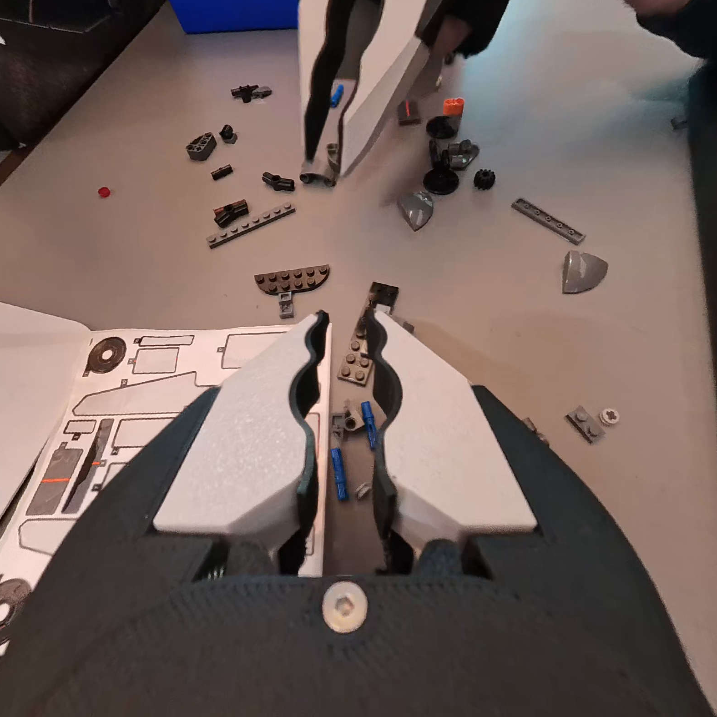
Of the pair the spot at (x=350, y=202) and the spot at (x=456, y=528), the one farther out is the spot at (x=350, y=202).
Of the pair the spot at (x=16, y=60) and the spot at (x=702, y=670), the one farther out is the spot at (x=16, y=60).
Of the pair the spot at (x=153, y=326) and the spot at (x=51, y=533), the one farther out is the spot at (x=153, y=326).
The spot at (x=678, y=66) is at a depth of 28.5 cm.
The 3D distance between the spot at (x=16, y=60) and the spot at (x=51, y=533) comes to 37.0 cm.
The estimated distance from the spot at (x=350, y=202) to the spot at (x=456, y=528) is 23.6 cm.
